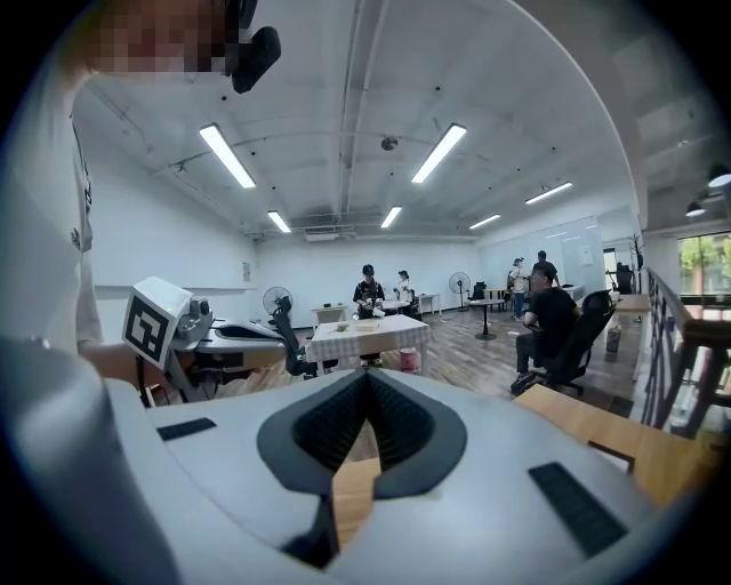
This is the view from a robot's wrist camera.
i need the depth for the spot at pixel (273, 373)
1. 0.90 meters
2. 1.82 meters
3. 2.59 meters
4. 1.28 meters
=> 3. 2.59 meters
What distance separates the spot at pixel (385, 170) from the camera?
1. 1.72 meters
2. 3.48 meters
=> 2. 3.48 meters
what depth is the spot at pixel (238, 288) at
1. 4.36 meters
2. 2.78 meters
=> 1. 4.36 meters
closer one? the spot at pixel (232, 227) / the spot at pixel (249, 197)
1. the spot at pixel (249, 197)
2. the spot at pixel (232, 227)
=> 1. the spot at pixel (249, 197)
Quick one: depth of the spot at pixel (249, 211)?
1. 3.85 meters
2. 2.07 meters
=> 1. 3.85 meters
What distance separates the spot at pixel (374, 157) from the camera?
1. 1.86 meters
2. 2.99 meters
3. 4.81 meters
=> 2. 2.99 meters
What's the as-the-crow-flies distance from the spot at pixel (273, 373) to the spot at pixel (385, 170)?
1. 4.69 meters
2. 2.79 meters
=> 1. 4.69 meters
